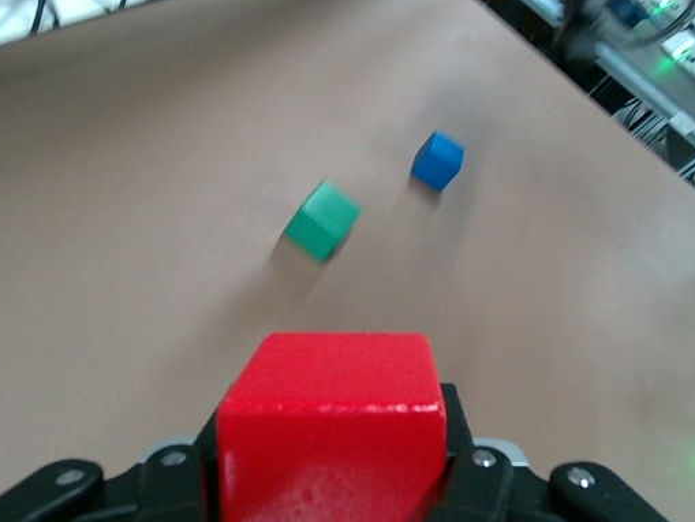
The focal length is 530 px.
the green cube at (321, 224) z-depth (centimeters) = 50.6
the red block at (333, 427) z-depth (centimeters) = 11.5
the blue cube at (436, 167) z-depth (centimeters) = 70.5
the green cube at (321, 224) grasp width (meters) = 0.051
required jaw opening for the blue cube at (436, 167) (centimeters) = 6.0
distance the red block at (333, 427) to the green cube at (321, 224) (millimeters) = 395
